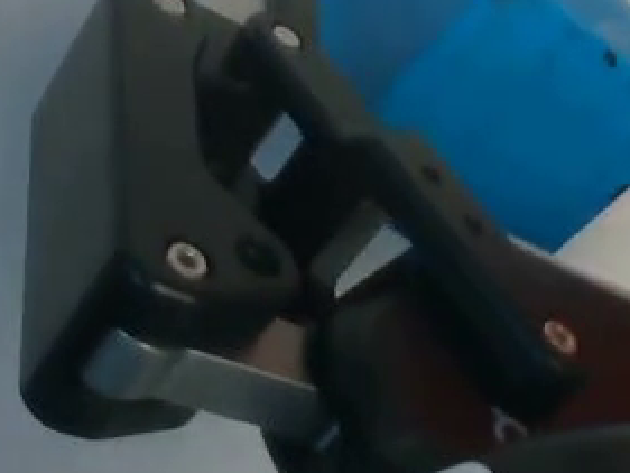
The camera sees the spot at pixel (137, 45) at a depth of eighteen centimetres.
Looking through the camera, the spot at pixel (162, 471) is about thirty-five centimetres away.
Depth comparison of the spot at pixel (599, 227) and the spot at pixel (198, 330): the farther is the spot at pixel (599, 227).
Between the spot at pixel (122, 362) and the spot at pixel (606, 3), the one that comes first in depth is the spot at pixel (122, 362).
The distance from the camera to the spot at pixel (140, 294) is fourteen centimetres.
